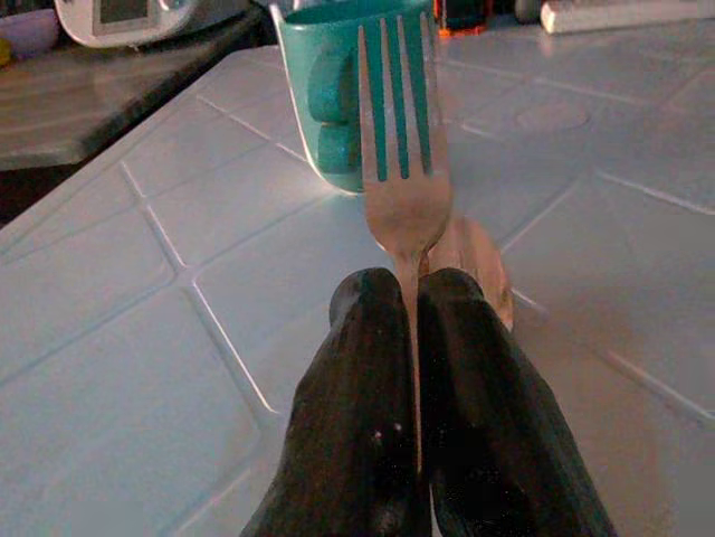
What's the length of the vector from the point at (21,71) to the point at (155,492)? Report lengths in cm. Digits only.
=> 89
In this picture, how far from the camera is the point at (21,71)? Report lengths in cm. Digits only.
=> 76
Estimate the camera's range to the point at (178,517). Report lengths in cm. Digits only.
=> 13
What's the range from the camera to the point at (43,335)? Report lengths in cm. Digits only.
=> 20
